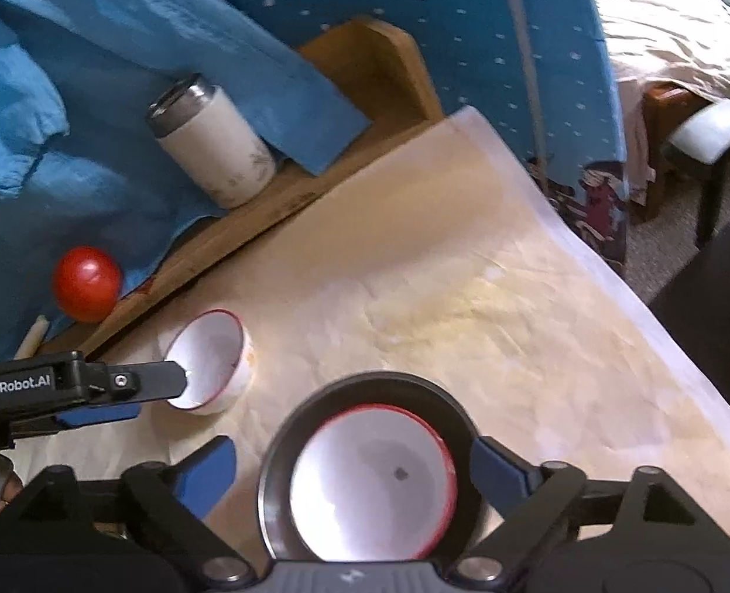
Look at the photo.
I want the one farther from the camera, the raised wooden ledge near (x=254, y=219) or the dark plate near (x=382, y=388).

the raised wooden ledge

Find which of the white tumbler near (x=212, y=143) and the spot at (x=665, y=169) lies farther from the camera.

the spot at (x=665, y=169)

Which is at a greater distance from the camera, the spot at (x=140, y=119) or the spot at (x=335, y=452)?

the spot at (x=140, y=119)

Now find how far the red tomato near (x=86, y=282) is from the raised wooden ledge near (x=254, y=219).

about 6.5 in

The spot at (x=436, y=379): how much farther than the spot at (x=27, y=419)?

about 5.2 in

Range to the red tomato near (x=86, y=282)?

about 13.1 in

